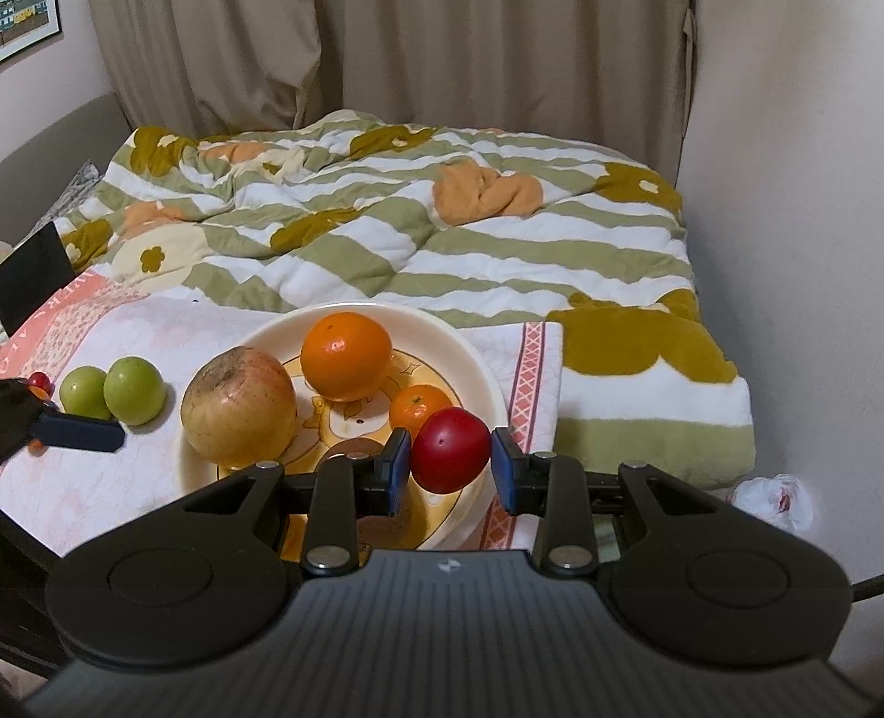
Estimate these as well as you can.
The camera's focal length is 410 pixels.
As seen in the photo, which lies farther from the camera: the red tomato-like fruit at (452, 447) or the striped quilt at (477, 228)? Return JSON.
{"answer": "striped quilt"}
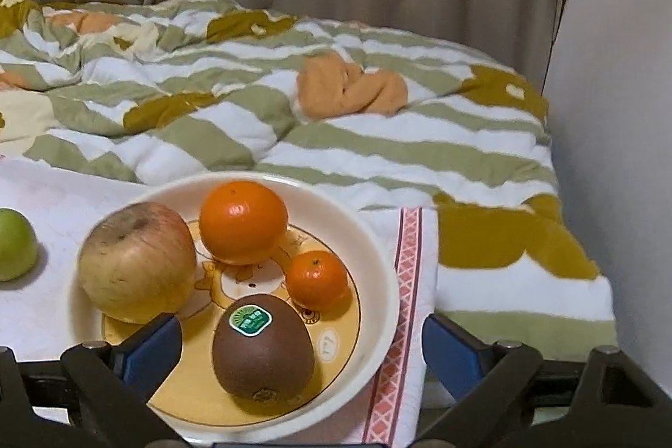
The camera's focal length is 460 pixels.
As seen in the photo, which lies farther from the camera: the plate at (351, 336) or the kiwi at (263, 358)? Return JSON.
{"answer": "plate"}
